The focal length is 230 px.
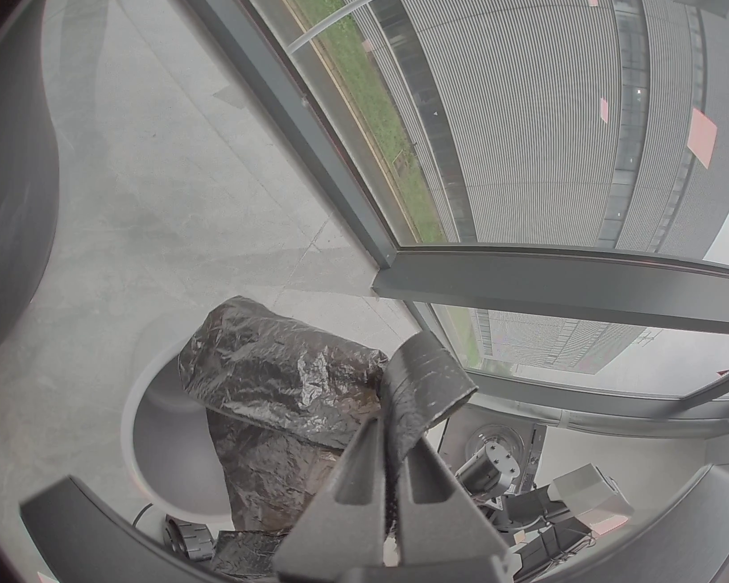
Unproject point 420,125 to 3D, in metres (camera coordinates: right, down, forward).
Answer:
(0.110, -0.349, 0.412)

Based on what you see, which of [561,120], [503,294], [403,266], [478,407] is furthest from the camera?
[478,407]

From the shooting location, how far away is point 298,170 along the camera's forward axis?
489mm

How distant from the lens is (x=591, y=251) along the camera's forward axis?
431 millimetres

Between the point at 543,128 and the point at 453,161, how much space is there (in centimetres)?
20.2

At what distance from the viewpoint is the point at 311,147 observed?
0.46 meters

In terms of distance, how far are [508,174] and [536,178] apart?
62 millimetres

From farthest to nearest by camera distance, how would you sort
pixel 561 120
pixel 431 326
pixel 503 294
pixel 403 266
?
1. pixel 431 326
2. pixel 403 266
3. pixel 503 294
4. pixel 561 120

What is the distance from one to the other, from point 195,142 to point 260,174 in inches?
5.56

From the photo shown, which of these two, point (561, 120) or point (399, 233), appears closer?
point (561, 120)

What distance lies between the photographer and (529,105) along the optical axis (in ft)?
0.92

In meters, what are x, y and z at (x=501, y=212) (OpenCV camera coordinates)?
(0.338, -0.201, 0.502)

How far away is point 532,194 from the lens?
0.42 meters

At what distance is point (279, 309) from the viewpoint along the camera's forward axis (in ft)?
1.63

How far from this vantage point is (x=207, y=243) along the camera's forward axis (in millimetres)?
362

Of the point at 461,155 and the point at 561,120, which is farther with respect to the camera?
the point at 461,155

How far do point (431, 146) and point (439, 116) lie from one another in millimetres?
70

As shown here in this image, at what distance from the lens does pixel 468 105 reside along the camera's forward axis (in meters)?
0.34

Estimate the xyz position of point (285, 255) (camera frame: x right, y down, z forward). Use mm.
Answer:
(-173, -78, 494)

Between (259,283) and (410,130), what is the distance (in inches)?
17.70

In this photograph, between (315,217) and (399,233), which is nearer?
(315,217)

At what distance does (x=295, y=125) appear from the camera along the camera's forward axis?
41.6cm

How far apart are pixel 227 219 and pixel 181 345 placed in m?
0.24
